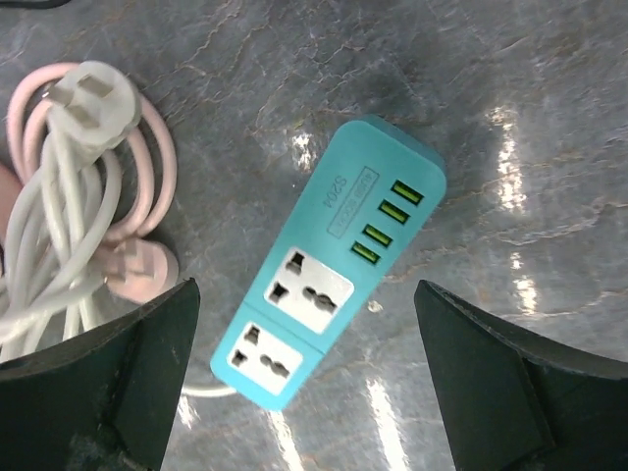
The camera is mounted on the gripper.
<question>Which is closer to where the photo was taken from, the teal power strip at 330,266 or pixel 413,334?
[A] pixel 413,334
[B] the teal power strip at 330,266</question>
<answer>B</answer>
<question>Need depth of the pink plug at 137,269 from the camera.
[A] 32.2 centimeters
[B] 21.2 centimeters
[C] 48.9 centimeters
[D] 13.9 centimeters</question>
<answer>B</answer>
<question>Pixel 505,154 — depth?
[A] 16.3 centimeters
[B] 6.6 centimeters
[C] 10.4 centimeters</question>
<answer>A</answer>
